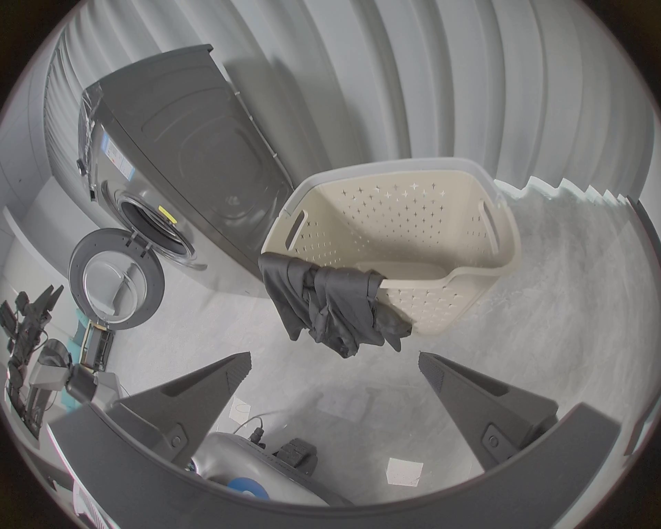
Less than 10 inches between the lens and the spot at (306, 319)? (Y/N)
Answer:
N
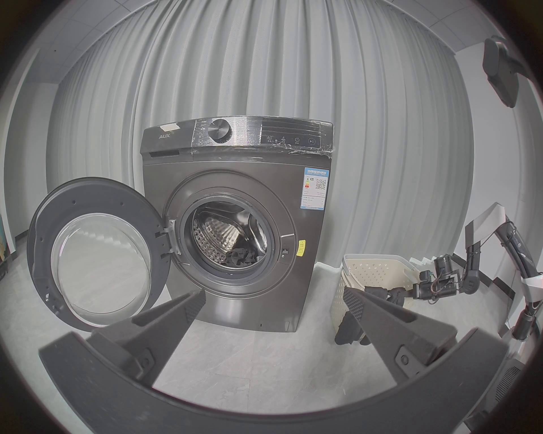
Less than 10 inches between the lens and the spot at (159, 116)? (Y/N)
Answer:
N
